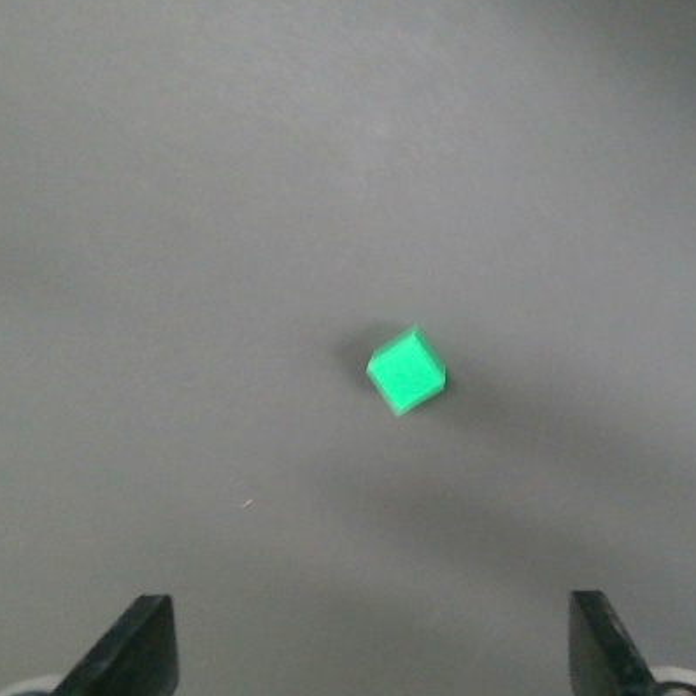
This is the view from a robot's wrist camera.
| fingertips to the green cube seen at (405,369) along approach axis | 27.0 centimeters |
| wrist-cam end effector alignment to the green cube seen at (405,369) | 0.3 centimeters right / 4.6 centimeters up |
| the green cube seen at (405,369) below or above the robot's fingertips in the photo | above |
